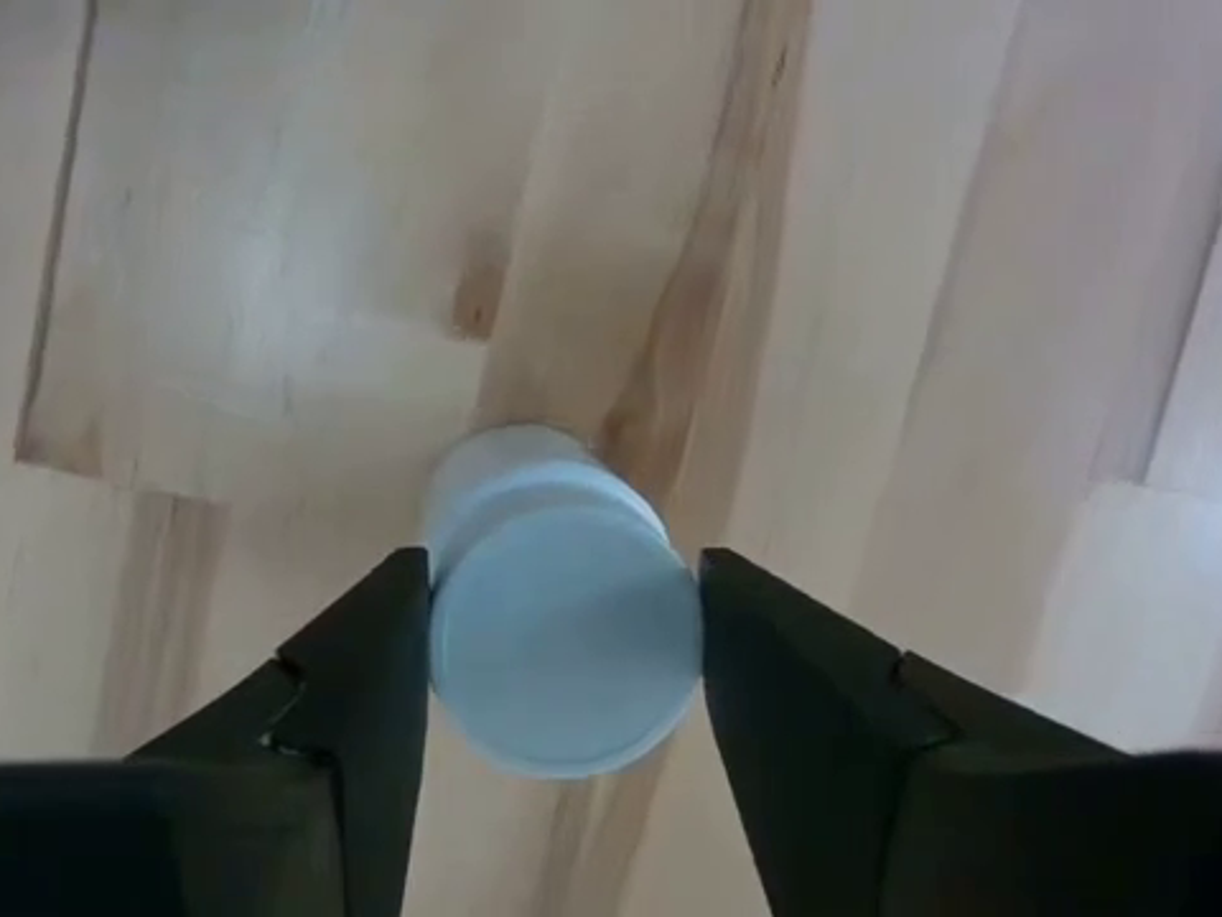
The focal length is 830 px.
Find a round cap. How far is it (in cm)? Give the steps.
Position in the image: (566, 599)
Opposite edges: (566, 508), (566, 778)
Span in the image = 778 - 508 = 270 px
Actual span ≈ 3.5 cm
Depth = focal length * actual span / span in the image = 830 * 3.5 / 270 = 10.8 cm
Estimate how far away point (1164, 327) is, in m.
0.175
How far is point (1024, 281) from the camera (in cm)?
17.2
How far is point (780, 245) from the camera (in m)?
0.168
